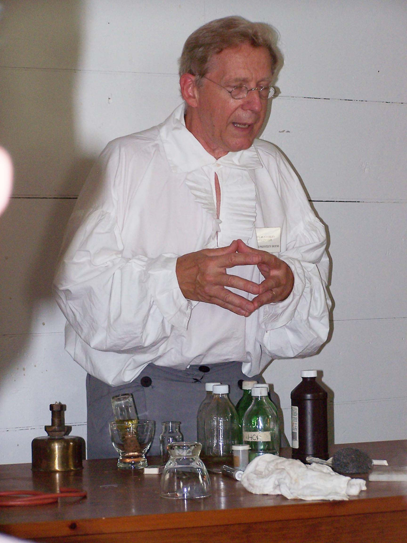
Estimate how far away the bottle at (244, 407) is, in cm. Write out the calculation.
Edges: (254, 380), (240, 435)
Actual size: about 10.9 cm
Apparent size = sqrt((254 - 240)^2 + (435 - 380)^2) = 57 px
Focal length: about 1830 px
Distance = focal length * actual size / apparent size = 1830 * 10.9 / 57 = 349.9 cm
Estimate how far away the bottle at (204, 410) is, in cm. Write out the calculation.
Edges: (218, 382), (202, 451)
Actual size: about 13.8 cm
Apparent size = sqrt((218 - 202)^2 + (451 - 382)^2) = 71 px
Distance = focal length * actual size / apparent size = 1830 * 13.8 / 71 = 355.7 cm
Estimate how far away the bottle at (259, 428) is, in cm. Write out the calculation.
Edges: (258, 383), (261, 454)
Actual size: about 13.2 cm
Apparent size = sqrt((261 - 258)^2 + (454 - 383)^2) = 71 px
Distance = focal length * actual size / apparent size = 1830 * 13.2 / 71 = 340.2 cm
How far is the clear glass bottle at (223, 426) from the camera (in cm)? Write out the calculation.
Edges: (225, 384), (218, 465)
Actual size: about 15.5 cm
Apparent size = sqrt((225 - 218)^2 + (465 - 384)^2) = 81 px
Distance = focal length * actual size / apparent size = 1830 * 15.5 / 81 = 350.2 cm
